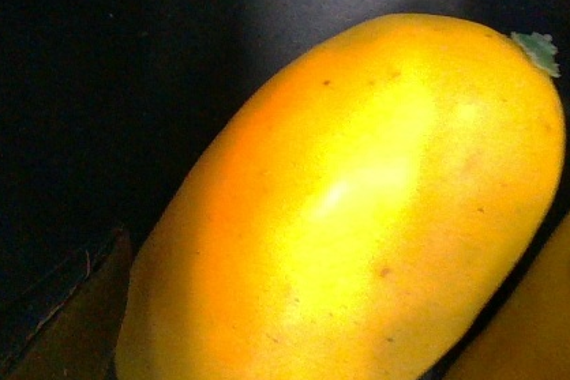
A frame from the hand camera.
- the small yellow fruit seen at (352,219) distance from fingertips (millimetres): 19
